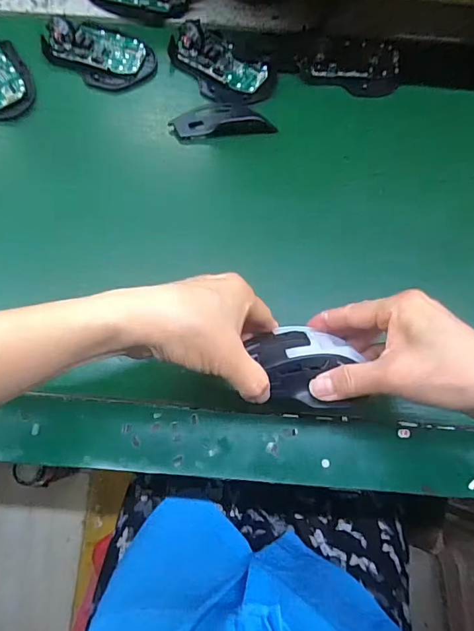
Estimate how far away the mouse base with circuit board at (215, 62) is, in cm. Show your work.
Edges: (170, 37), (268, 97)
Real size ≈ 11.6 cm
Size in the image = √((268 - 170)² + (97 - 37)²) = 115 px
Focal length ≈ 420 px
Depth = focal length · real size / size in the image = 420 · 11.6 / 115 = 42.4 cm
